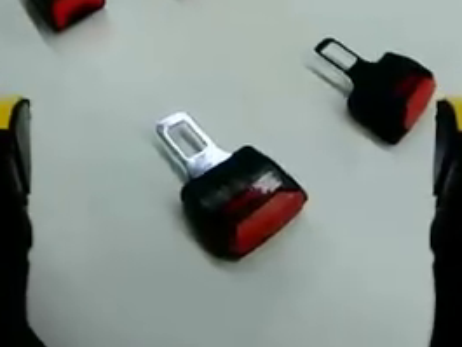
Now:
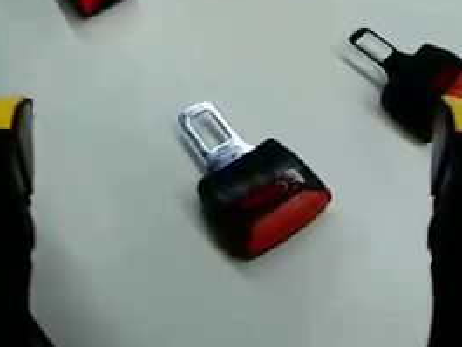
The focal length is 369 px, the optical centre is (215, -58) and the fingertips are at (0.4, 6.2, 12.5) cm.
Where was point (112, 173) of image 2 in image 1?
[95, 183]
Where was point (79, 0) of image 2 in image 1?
[51, 14]
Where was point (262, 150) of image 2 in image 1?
[239, 157]
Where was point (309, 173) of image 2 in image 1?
[286, 177]
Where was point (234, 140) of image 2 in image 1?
[211, 148]
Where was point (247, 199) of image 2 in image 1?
[229, 204]
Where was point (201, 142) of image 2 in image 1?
[179, 151]
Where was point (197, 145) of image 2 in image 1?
[176, 154]
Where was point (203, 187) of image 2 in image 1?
[185, 194]
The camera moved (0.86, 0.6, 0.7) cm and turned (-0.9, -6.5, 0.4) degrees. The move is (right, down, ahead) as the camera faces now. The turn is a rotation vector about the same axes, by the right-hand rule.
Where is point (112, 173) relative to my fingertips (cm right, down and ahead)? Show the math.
Match in image 1: (95, 183)
Lens distortion: too large to triangulate
Depth by eye ≈ 15.9 cm
Right of the camera ≈ -5.4 cm
Down from the camera ≈ 12.0 cm
Offset = (right, down, depth) - fingertips = (-5.4, 12.0, 15.9) - (0.4, 6.2, 12.5) = (-5.8, 5.8, 3.4) cm
Between the fingers? no
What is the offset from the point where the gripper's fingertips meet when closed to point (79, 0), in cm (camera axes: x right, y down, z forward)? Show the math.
Match in image 1: (51, 14)
Lens distortion: too large to triangulate
Depth by eye ≈ 24.6 cm
Right of the camera ≈ -9.7 cm
Down from the camera ≈ 4.1 cm
Offset = (right, down, depth) - fingertips = (-9.7, 4.1, 24.6) - (0.4, 6.2, 12.5) = (-10.1, -2.1, 12.1) cm
Between the fingers? no
